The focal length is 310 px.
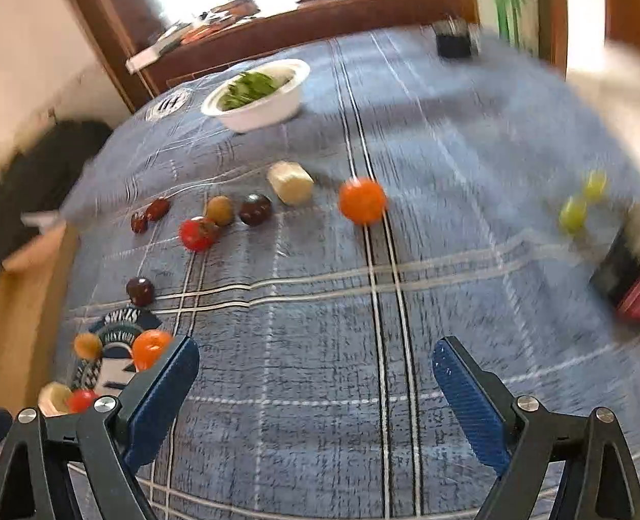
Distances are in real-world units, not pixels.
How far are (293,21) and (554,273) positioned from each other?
84.3 cm

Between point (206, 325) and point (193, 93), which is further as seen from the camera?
point (193, 93)

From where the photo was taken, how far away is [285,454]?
0.149 m

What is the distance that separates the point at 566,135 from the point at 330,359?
1.002 ft

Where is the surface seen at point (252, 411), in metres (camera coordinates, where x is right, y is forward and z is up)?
(-0.040, 0.170, -0.091)

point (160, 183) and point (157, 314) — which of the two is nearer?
point (157, 314)

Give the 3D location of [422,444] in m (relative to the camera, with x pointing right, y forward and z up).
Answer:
(0.053, 0.135, -0.095)

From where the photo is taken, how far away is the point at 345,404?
160 mm

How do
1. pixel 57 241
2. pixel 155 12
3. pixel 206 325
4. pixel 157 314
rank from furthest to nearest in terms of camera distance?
1. pixel 155 12
2. pixel 57 241
3. pixel 157 314
4. pixel 206 325

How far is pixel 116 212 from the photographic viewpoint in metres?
0.375

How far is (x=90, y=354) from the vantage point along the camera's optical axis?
8.77 inches

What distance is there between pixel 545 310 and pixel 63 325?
451mm

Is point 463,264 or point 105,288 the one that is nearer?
point 463,264

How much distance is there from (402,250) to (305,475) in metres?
0.155

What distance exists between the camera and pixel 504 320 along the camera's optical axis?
0.160 metres

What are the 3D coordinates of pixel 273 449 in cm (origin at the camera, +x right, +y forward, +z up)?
(-2.5, 15.2, -10.7)

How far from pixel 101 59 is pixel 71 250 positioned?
4.251 feet

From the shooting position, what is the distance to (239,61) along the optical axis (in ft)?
2.662

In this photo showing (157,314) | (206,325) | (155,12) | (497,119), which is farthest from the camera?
(155,12)

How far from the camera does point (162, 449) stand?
16.5 cm

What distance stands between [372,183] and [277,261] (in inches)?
3.58

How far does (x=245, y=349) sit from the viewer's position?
19.8 centimetres

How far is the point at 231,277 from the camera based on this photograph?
24.0 centimetres
